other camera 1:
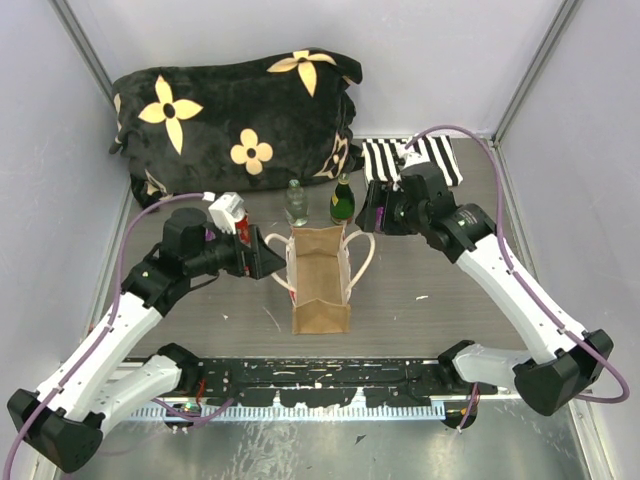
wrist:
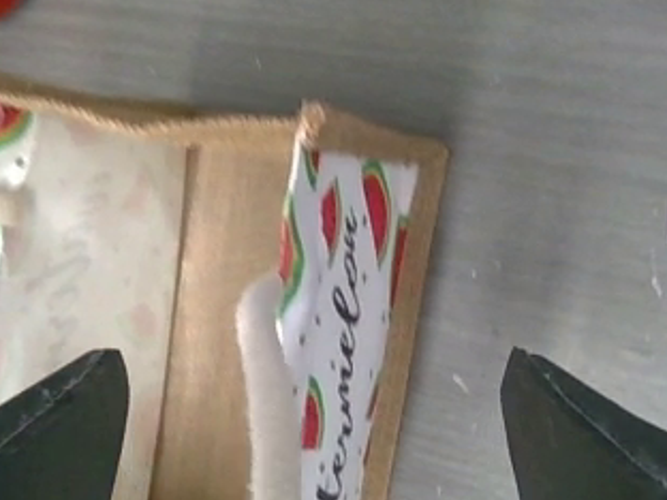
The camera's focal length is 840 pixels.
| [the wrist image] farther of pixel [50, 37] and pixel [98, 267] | pixel [50, 37] |
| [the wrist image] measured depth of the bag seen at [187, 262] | 17 inches |
